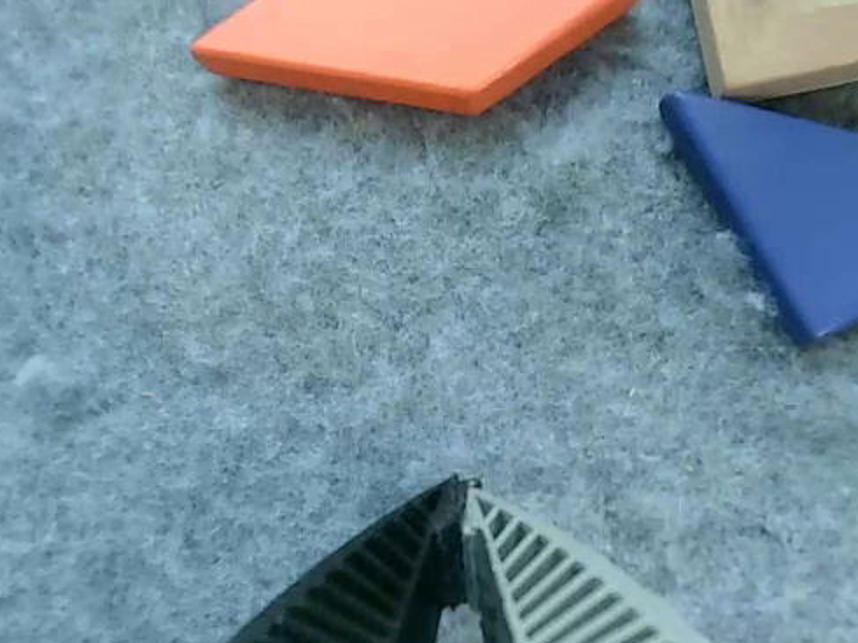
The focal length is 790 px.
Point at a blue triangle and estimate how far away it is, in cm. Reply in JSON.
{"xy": [857, 205], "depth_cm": 12.0}
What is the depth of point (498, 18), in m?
0.125
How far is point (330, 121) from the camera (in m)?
0.136
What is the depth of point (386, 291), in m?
0.134
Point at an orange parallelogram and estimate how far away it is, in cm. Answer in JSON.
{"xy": [417, 28], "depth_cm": 12.6}
